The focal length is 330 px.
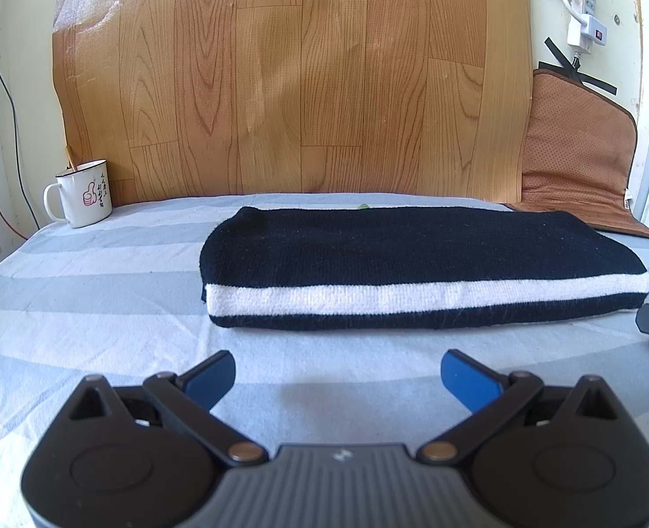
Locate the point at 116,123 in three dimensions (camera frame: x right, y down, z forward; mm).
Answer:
(-315, -214, 391)

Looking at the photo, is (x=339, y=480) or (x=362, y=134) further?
(x=362, y=134)

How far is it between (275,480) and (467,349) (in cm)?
17.1

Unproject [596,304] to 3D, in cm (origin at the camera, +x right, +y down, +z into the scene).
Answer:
(21.0, 2.9, 19.0)

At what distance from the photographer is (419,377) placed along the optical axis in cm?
17.2

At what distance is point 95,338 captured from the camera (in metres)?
0.19

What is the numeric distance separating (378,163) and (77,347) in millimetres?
432

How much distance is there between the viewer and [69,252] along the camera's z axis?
317 mm

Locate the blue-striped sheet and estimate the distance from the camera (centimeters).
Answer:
(92, 304), 22.8 centimeters

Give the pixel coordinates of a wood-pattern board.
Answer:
[290,84]

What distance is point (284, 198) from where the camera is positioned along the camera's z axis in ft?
1.49

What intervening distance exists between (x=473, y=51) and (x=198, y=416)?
51.9 centimetres

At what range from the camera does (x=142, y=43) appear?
1.102ft

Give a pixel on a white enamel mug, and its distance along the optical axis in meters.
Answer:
(82, 198), 0.377 meters

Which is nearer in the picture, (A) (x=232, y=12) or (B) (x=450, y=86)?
(A) (x=232, y=12)

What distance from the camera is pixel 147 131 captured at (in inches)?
15.98

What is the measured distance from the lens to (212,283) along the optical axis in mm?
187

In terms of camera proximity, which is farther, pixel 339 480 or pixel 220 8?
pixel 220 8

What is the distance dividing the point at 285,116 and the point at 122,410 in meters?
0.43

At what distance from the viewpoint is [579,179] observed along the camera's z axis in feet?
1.50
